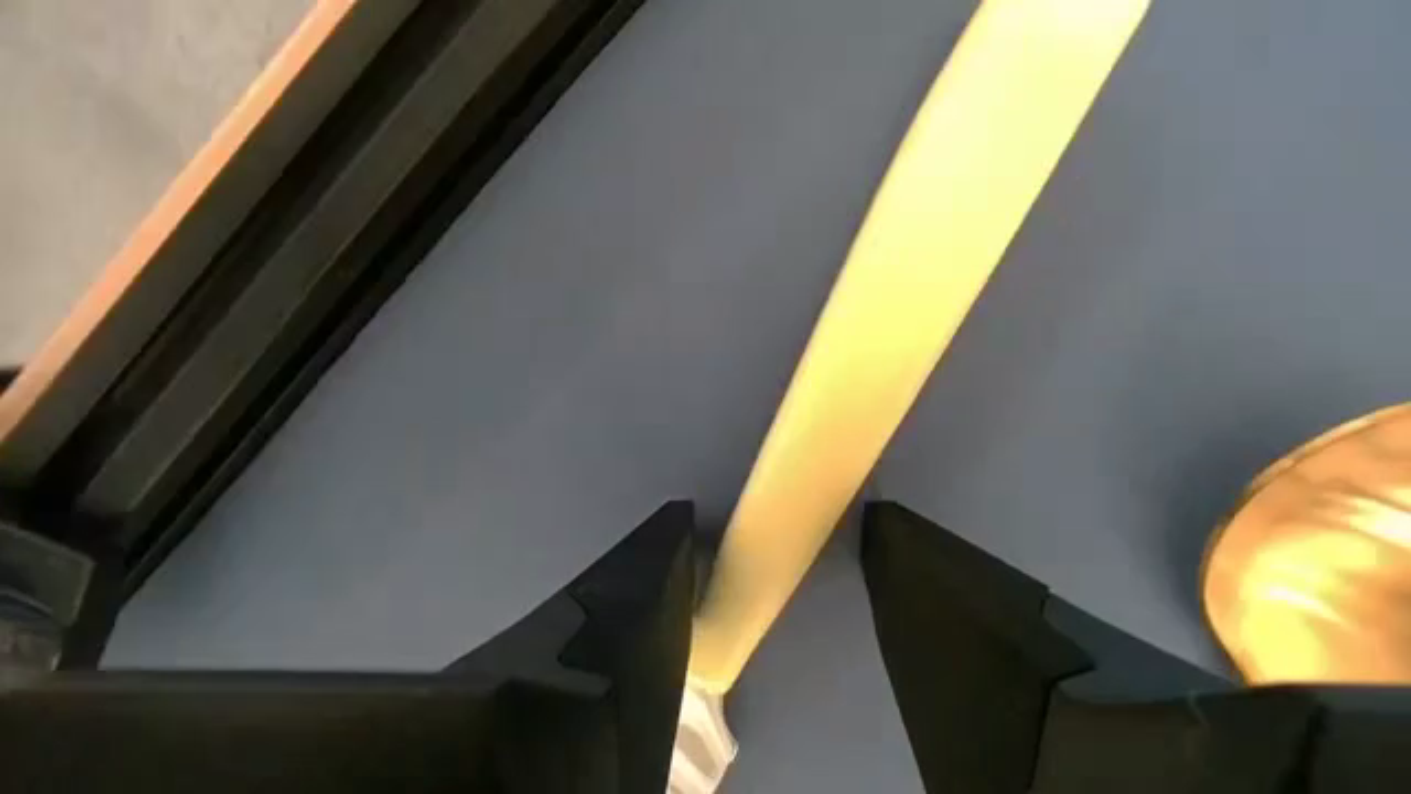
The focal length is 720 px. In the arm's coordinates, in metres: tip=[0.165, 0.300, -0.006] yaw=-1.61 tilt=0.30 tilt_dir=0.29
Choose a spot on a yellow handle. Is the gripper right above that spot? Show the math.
Yellow handle: pixel (882, 356)
Spot straight below the gripper: (778, 524)
Offset right in the image: about 0.015 m
Offset up in the image: about 0.027 m
Image right, in the arm's axes = (cos(yaw), sin(yaw)) = (cos(-1.61), sin(-1.61)) = (-0.039, -0.999)
Image up, in the arm's axes = (-sin(yaw), cos(yaw)) = (0.999, -0.039)
Move = offset right * image right + offset up * image up = 0.015 * (-0.039, -0.999) + 0.027 * (0.999, -0.039) = (0.026, -0.016) m
Goal = tip + move = (0.165, 0.300) + (0.026, -0.016) = (0.191, 0.284) m
Distance to move = sqrt(0.026^2 + (-0.016)^2) = 0.031 m
Lined up (within 0.02 m)? 0.031 >= 0.02, so no
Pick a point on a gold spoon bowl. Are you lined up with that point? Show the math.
Gold spoon bowl: pixel (1323, 554)
Spot straight below the gripper: (778, 524)
Offset right in the image: about 0.080 m
Offset up in the image: about -0.003 m
Image right, in the arm's axes = (cos(yaw), sin(yaw)) = (cos(-1.61), sin(-1.61)) = (-0.039, -0.999)
Image up, in the arm's axes = (-sin(yaw), cos(yaw)) = (0.999, -0.039)
Move = offset right * image right + offset up * image up = 0.080 * (-0.039, -0.999) + (-0.003) * (0.999, -0.039) = (-0.006, -0.080) m
Goal = tip + move = (0.165, 0.300) + (-0.006, -0.080) = (0.159, 0.220) m
Distance to move = sqrt((-0.006)^2 + (-0.080)^2) = 0.080 m
Lined up (within 0.02 m)? 0.080 >= 0.02, so no
